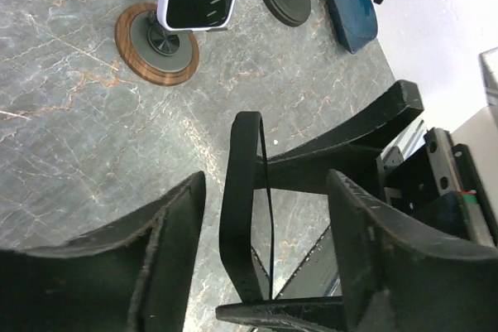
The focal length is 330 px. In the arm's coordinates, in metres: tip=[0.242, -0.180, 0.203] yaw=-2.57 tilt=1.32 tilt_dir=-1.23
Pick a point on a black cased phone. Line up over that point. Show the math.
Black cased phone: at (243, 215)
Going straight down, the gripper lands at: (262, 175)
Offset right in the image: about -0.018 m
Offset up in the image: about -0.021 m
Image right, in the arm's axes = (cos(yaw), sin(yaw)) = (cos(-2.57), sin(-2.57)) = (-0.841, -0.541)
Image up, in the arm's axes = (-sin(yaw), cos(yaw)) = (0.541, -0.841)
Move = offset right * image right + offset up * image up = -0.018 * (-0.841, -0.541) + (-0.021) * (0.541, -0.841) = (0.004, 0.027) m
Target = tip + move = (0.242, -0.180) + (0.004, 0.027) = (0.246, -0.153) m
Length of the move = sqrt(0.004^2 + 0.027^2) = 0.027 m
Lined up before the move (within 0.02 m)? 0.027 >= 0.02, so no
